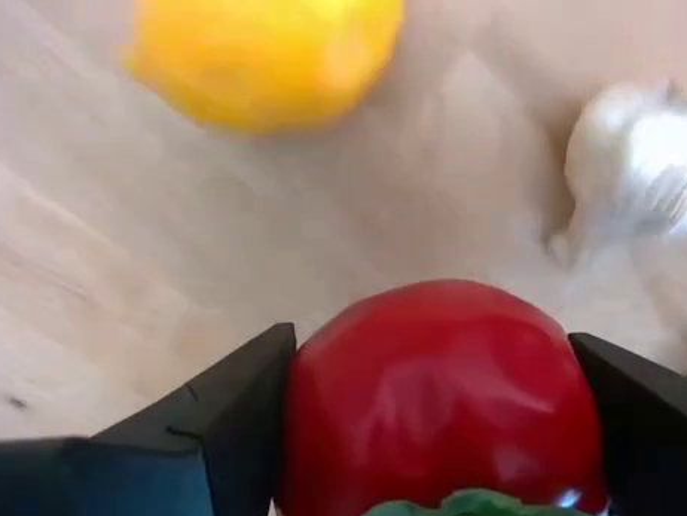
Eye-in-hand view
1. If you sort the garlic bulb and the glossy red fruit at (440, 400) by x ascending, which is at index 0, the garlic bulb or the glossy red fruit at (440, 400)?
the glossy red fruit
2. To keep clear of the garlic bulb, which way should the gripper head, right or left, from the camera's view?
left
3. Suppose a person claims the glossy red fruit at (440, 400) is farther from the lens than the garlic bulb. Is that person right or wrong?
wrong
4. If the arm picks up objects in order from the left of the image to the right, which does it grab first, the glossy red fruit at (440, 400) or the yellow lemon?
the yellow lemon
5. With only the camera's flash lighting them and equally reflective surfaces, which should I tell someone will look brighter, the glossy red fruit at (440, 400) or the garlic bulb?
the glossy red fruit
